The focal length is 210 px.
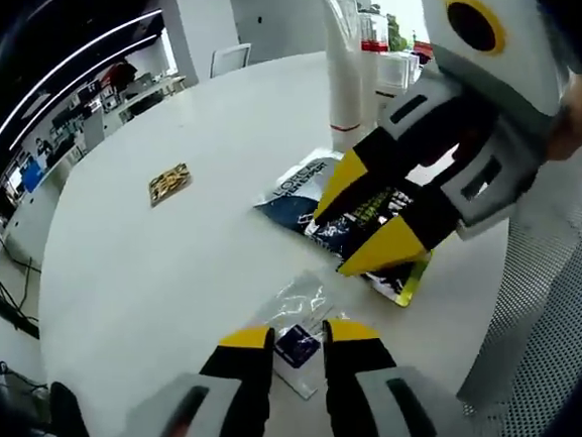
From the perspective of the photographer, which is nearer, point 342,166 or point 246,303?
point 342,166

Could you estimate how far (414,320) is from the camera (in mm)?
113

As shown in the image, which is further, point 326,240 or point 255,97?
point 255,97

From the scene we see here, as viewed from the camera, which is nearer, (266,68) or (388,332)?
(388,332)

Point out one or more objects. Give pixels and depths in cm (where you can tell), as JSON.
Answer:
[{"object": "white tube", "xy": [346, 84], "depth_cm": 17.4}, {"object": "small gold sachet", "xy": [170, 183], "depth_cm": 25.1}, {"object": "white table", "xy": [164, 276], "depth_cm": 16.0}, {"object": "dark blue square", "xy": [298, 346], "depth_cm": 11.5}, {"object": "mesh chair", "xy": [558, 306]}]

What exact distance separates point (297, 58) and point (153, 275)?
1.238 metres

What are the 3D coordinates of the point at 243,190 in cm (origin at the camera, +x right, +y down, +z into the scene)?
(-4.9, -3.0, 21.8)

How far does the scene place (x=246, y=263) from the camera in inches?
6.31

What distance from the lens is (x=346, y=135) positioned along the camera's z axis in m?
0.219

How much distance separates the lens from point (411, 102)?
3.69 inches

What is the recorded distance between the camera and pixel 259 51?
2622mm

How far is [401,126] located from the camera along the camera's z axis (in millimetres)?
96

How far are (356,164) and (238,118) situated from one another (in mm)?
324

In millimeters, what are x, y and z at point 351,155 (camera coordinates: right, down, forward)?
(34, -36, 115)

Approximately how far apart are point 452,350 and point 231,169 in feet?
0.925

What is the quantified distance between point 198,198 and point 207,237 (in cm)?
6.2

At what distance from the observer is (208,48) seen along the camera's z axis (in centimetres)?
191.1

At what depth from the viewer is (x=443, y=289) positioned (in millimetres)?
122
